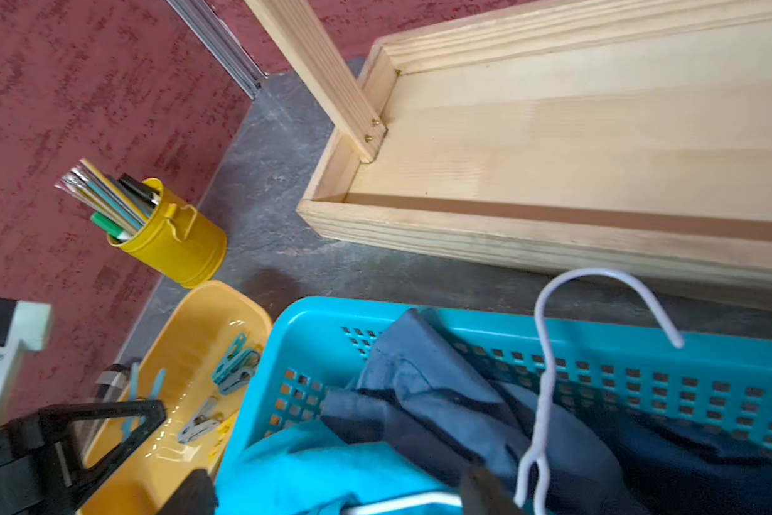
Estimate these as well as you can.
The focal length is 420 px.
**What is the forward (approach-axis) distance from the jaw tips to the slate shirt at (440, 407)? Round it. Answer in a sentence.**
Projected onto the approach axis, the distance from the fingertips to the slate shirt at (440, 407) comes to 11 centimeters.

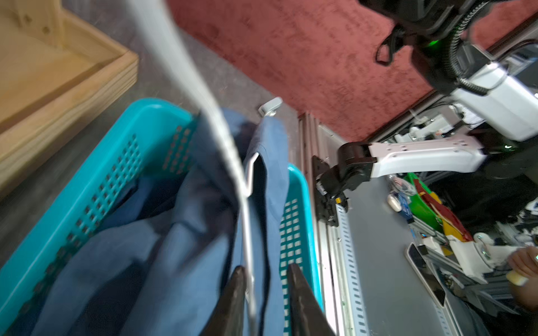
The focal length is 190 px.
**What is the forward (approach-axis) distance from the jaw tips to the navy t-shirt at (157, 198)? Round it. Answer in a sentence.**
Projected onto the approach axis, the distance from the fingertips to the navy t-shirt at (157, 198) comes to 12 centimeters.

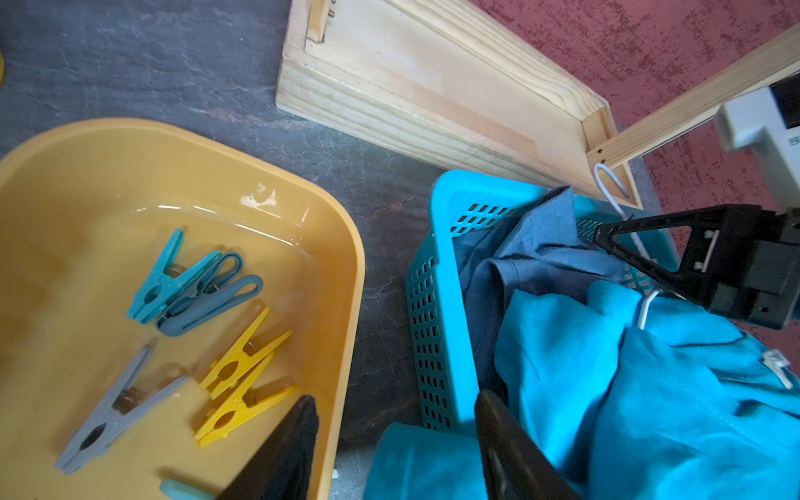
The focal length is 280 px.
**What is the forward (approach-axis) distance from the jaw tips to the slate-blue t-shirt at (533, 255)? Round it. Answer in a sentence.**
Projected onto the approach axis, the distance from the fingertips to the slate-blue t-shirt at (533, 255) comes to 13 centimeters.

